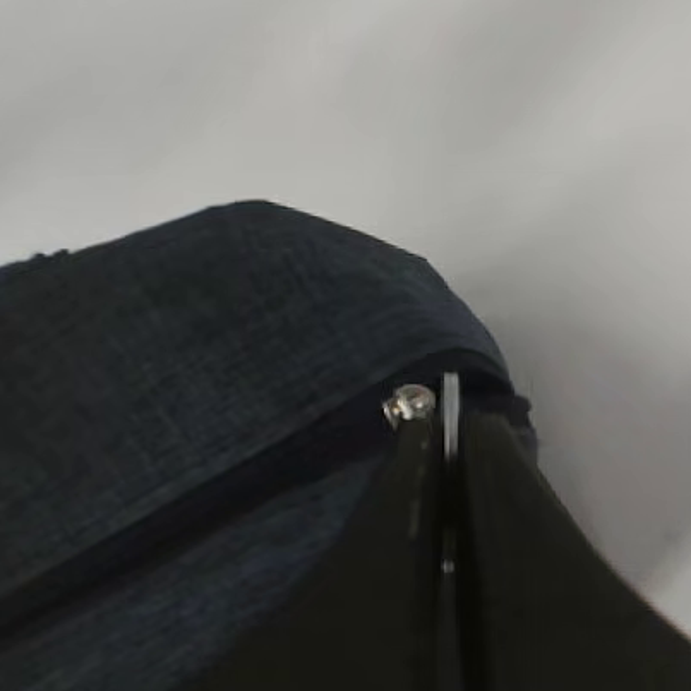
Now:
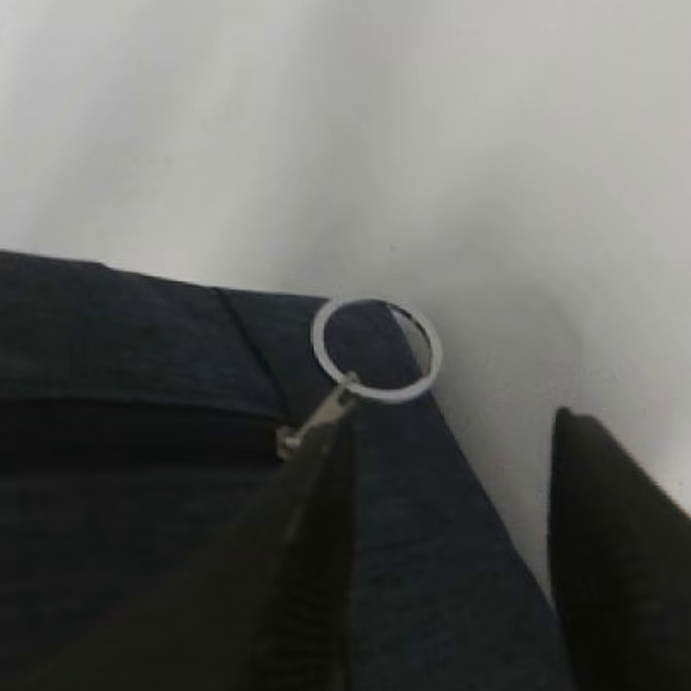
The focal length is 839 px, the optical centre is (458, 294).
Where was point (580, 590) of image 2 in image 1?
on the gripper
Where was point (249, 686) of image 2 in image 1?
on the gripper
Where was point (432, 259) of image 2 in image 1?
[502, 255]
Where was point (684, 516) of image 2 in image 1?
on the gripper
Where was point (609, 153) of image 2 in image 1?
[673, 224]
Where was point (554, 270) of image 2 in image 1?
[610, 297]
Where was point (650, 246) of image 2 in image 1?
out of view
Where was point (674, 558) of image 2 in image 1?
on the gripper
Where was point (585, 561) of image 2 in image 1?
on the gripper
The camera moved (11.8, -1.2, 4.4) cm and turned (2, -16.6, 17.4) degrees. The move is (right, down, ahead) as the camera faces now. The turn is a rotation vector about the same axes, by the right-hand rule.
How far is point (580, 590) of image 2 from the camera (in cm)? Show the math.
Same point in image 1: it moves with the camera, so can't triangulate
Estimated depth ≈ 10.3 cm
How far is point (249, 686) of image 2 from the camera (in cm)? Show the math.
Same point in image 1: it moves with the camera, so can't triangulate
Estimated depth ≈ 6.4 cm
